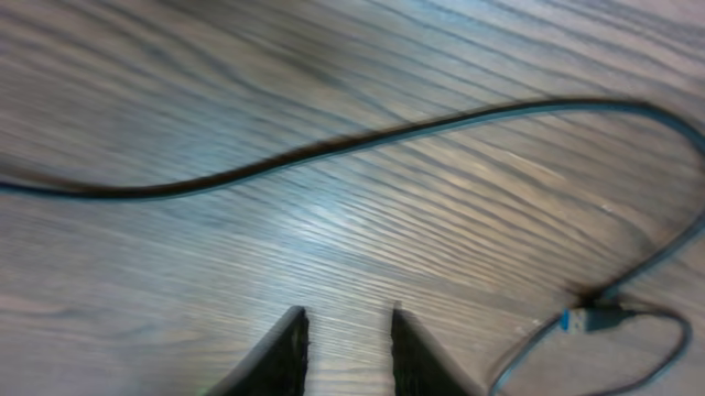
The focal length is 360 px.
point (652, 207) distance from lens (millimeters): 159
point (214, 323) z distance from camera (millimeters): 196
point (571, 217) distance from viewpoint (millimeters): 160
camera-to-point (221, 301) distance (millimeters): 184
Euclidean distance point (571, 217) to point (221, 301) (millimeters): 174
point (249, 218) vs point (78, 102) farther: point (249, 218)
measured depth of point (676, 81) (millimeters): 123
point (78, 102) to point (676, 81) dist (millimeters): 204
